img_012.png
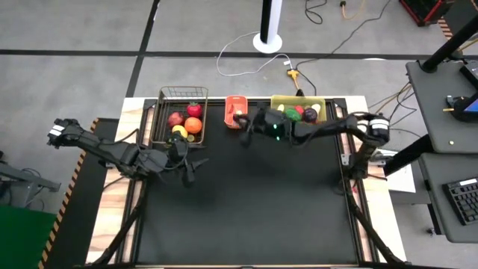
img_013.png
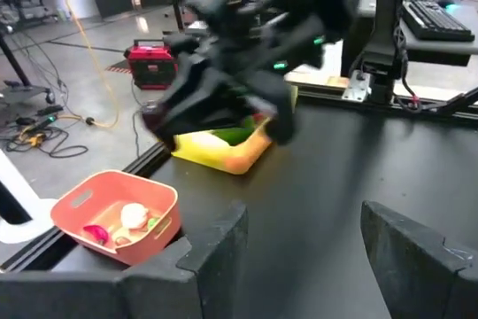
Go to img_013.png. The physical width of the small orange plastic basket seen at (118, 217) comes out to 11.4 centimeters.
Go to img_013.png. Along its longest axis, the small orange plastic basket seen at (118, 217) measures 16.2 centimeters.
